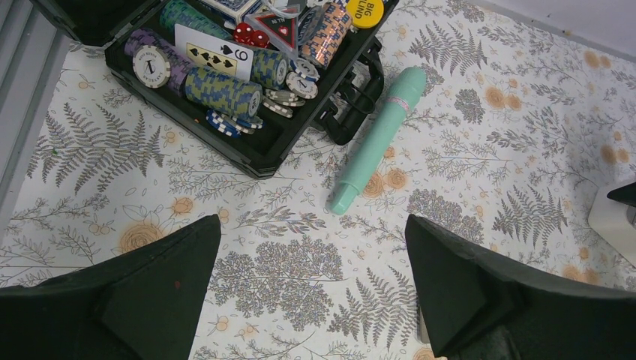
In the pointing direction, the distance still to close between the jaws and the black case near x=91, y=20 is 23.4 centimetres.
The lateral correction needed for the black case near x=91, y=20 is to the left.
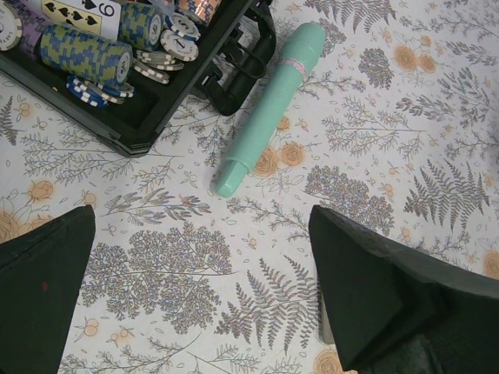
In the pointing direction, the distance still to close between the jaws and the black case near x=127, y=125 is 16.3 centimetres.
The lateral correction needed for the black case near x=127, y=125 is to the left.
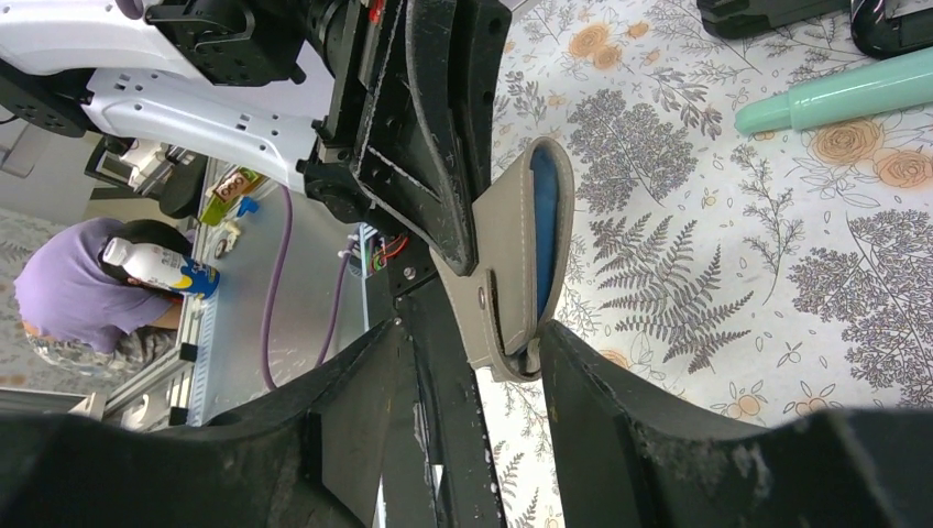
In the pointing direction, the distance still to close between the jaws and the card holder near x=494, y=296 is 4.6 centimetres.
The lateral correction needed for the card holder near x=494, y=296 is to the right.
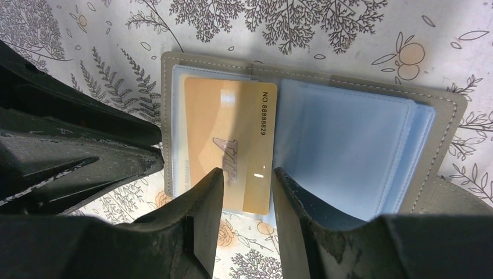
In the pointing direction, the distance still to close between the jaws and the gold VIP card near x=230, y=106 is 2.5 centimetres.
